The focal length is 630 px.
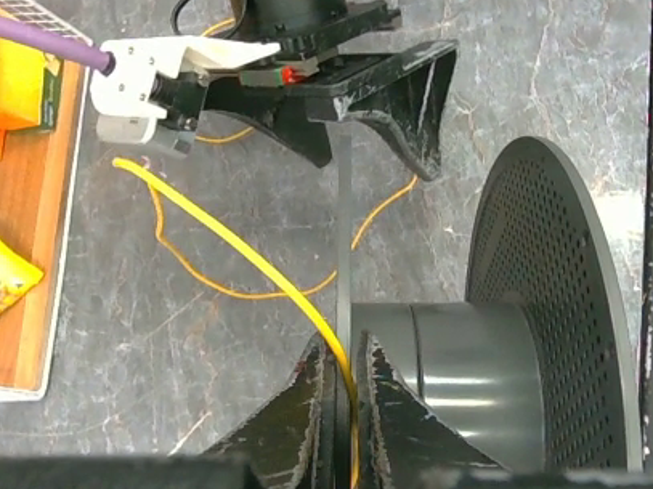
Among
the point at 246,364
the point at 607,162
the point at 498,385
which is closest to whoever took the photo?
the point at 498,385

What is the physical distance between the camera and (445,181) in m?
0.435

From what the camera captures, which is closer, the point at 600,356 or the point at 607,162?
the point at 600,356

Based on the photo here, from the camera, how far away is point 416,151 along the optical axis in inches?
13.37

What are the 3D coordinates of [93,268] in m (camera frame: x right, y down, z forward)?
(-0.186, 0.020, 0.513)

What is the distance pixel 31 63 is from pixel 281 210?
0.233m

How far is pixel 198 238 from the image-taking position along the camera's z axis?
488 mm

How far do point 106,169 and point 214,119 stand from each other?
0.102 metres

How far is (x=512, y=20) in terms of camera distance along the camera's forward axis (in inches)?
17.28

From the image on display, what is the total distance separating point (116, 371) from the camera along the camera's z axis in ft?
1.612

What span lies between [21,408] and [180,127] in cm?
36.0

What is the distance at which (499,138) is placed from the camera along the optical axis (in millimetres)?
428

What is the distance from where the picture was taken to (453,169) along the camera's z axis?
43.5 cm

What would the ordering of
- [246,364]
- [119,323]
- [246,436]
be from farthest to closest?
[119,323], [246,364], [246,436]

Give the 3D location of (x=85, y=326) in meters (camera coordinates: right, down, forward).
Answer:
(-0.191, 0.066, 0.507)

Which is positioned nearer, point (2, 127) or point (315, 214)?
point (315, 214)

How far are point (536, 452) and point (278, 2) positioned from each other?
0.731 feet

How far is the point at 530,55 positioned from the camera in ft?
1.414

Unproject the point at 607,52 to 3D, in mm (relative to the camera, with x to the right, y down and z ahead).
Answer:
(188, -129, 415)

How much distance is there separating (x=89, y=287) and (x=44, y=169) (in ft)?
0.352

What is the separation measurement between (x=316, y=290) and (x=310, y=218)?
0.053 metres

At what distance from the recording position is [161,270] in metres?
0.494

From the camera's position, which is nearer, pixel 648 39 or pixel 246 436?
pixel 246 436
